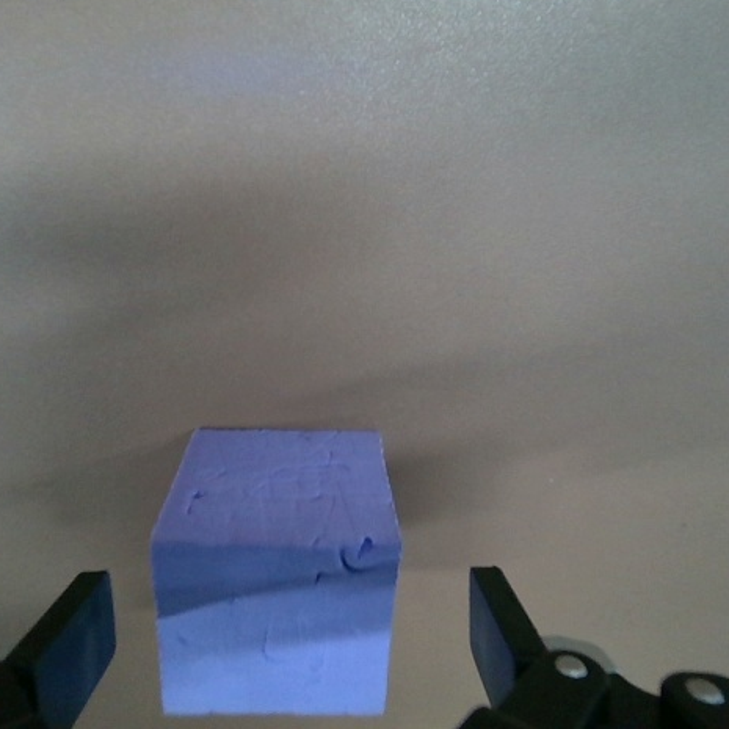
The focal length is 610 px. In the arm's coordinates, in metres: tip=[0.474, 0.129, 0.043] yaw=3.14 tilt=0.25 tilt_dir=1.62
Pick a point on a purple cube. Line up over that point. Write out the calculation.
Purple cube: at (275, 569)
Spot straight below the gripper: (292, 576)
Gap right in the picture ≈ -0.003 m
Gap up in the picture ≈ 0.015 m
Picture right, in the arm's axes = (cos(yaw), sin(yaw)) = (cos(3.14), sin(3.14)) = (-1.000, 0.002)
Picture up, in the arm's axes = (-sin(yaw), cos(yaw)) = (-0.002, -1.000)
Move = gap right × picture right + gap up × picture up = -0.003 × (-1.000, 0.002) + 0.015 × (-0.002, -1.000) = (0.003, -0.015) m
New position = tip + move = (0.474, 0.129) + (0.003, -0.015) = (0.477, 0.114) m
Length of the move = √(0.003² + (-0.015)²) = 0.015 m
Lined up to begin with (within 0.02 m)? 0.015 < 0.02, so yes
